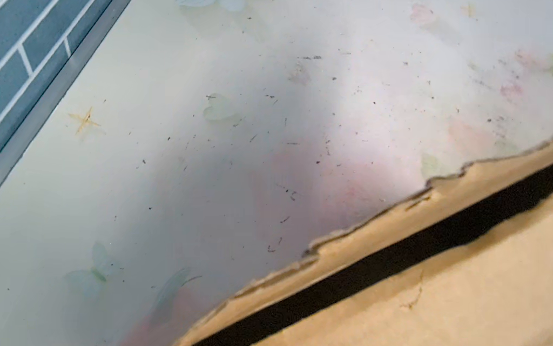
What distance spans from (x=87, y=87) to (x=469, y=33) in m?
0.462

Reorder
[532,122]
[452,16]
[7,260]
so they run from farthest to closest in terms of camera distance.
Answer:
1. [452,16]
2. [532,122]
3. [7,260]

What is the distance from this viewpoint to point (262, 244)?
321 mm

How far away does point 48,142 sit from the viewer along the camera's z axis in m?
0.312

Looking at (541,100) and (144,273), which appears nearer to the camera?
(144,273)

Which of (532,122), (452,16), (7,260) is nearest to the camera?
(7,260)

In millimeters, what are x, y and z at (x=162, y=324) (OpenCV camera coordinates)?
(-90, 111, 266)

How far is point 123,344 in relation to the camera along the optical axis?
25.1cm

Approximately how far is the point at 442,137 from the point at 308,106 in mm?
139

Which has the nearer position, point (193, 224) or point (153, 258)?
point (153, 258)

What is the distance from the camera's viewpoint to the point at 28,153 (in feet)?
0.988

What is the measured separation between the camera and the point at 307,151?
382 millimetres

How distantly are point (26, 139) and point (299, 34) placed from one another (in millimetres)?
329

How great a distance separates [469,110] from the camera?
18.13 inches

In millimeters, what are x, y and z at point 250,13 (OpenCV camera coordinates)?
(-38, -180, 462)

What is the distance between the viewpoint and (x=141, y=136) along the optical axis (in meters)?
0.342

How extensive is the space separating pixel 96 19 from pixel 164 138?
0.205 metres

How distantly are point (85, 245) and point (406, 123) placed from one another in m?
0.344

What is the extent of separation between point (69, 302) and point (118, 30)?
29.2 centimetres

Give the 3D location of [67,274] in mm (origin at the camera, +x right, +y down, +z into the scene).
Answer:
(-171, 78, 262)

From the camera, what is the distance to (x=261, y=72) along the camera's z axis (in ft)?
1.378

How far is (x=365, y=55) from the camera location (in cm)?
46.9

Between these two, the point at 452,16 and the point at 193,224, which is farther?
the point at 452,16
